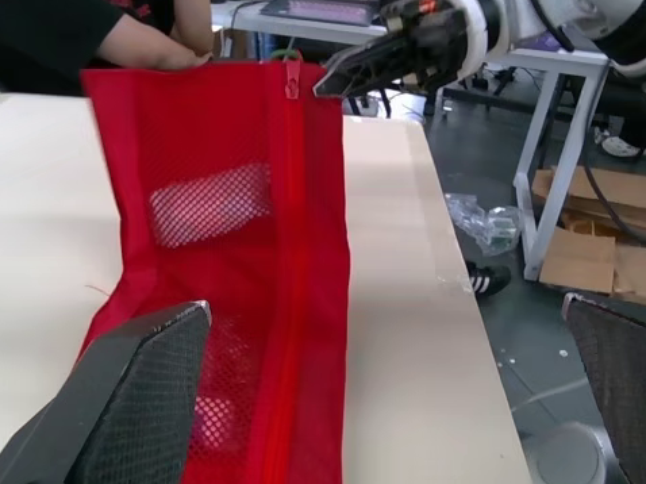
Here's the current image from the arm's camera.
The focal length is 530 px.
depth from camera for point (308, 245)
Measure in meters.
~0.397 m
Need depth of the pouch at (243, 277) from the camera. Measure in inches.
~15.4 in
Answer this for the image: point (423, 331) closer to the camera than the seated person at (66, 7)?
yep
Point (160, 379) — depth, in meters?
~0.078 m
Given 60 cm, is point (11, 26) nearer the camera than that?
nope
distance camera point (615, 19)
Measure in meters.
~0.375 m
